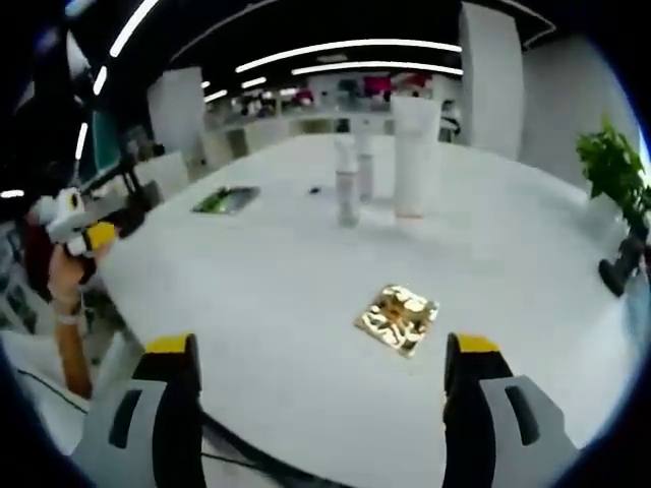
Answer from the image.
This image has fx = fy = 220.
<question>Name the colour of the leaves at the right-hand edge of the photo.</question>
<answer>Green</answer>
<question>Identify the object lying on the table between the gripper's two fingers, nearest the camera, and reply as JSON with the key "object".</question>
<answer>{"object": "shiny gold foil sachet"}</answer>
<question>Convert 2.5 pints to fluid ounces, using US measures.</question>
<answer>40 US fluid ounces</answer>
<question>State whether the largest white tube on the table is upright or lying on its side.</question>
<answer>It is standing upright.</answer>
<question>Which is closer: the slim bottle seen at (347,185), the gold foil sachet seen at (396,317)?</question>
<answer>The gold foil sachet, I think.</answer>
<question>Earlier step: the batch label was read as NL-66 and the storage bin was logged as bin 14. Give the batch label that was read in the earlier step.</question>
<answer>NL-66</answer>
